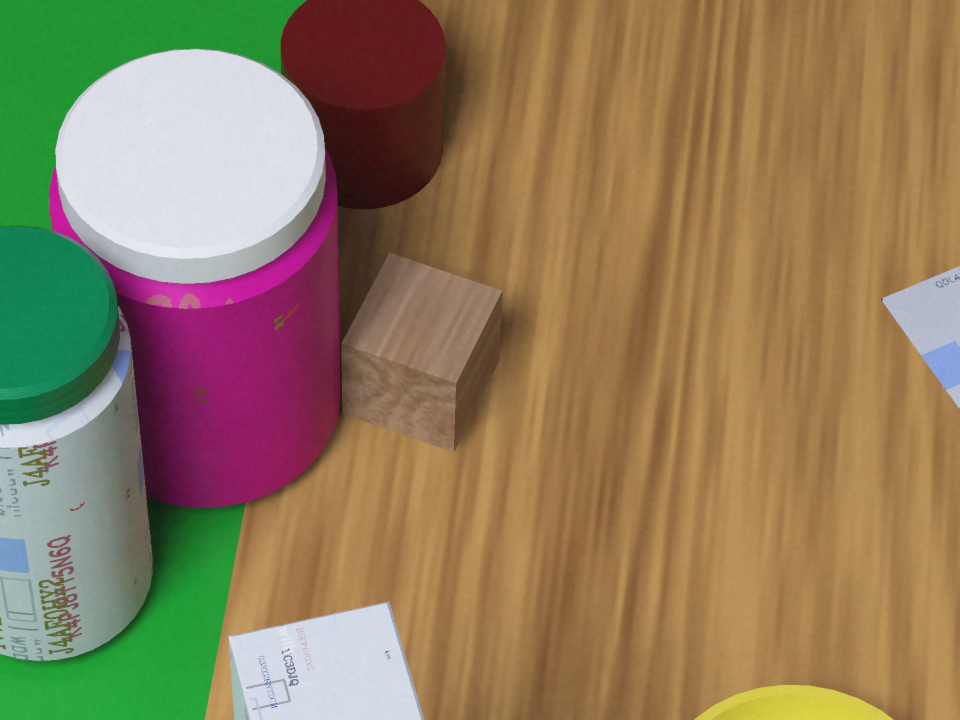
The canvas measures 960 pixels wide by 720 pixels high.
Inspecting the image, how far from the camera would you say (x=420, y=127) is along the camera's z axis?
105.0cm

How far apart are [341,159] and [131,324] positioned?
14.2 centimetres

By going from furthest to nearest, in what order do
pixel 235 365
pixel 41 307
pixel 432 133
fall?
pixel 432 133, pixel 235 365, pixel 41 307

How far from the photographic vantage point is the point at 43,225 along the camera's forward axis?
3.494ft

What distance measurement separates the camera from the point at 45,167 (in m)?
1.078

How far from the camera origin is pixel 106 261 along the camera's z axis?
0.922 m

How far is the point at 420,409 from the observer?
39.68 inches

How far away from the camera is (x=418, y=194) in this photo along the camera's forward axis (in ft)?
3.526

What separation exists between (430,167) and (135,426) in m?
0.187

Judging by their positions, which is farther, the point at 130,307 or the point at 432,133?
the point at 432,133

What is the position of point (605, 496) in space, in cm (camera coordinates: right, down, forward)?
(3.7, 4.0, 101.2)

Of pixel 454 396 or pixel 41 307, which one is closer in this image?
pixel 41 307

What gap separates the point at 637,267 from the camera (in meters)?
1.060

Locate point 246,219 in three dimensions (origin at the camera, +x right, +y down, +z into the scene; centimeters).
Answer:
(-6.2, -3.7, 91.2)

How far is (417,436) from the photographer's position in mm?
1020

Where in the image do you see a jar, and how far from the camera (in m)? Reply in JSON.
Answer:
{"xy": [212, 264], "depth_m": 0.910}

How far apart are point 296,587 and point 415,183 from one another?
148mm

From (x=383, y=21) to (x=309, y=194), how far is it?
14.6cm
